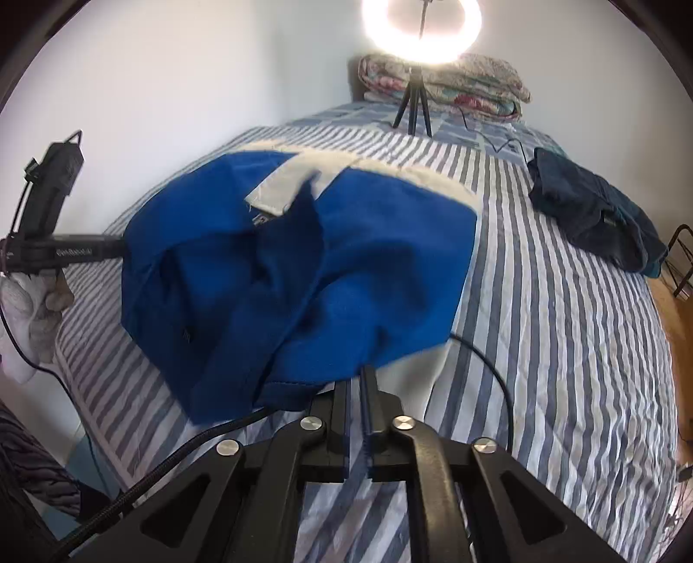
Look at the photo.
### Estimate the distance from the camera to the spot at (x=475, y=449).
A. 0.015 meters
B. 0.031 meters
C. 0.062 meters
C. 0.062 meters

### Estimate the distance from the camera to the spot at (x=303, y=392).
A. 0.120 meters
B. 0.240 meters
A. 0.120 meters

### Estimate the distance from the camera to the spot at (x=140, y=416).
A. 1.671 meters
B. 0.766 meters
C. 0.161 meters
D. 0.351 meters
C. 0.161 meters

### Estimate the distance from the camera to the spot at (x=205, y=150).
A. 0.074 meters
B. 0.143 meters
C. 0.277 meters
D. 0.536 meters
D. 0.536 meters

### Estimate the distance from the camera to the spot at (x=450, y=207).
A. 0.220 meters
B. 0.130 meters
A. 0.220 meters

### Estimate the distance from the camera to the spot at (x=424, y=276).
A. 0.164 meters
B. 0.104 meters
C. 0.067 meters
A. 0.164 meters

### What's the camera's distance to the spot at (x=351, y=108)?
A. 0.244 meters
B. 0.130 meters
C. 0.461 meters
D. 0.869 meters
D. 0.869 meters

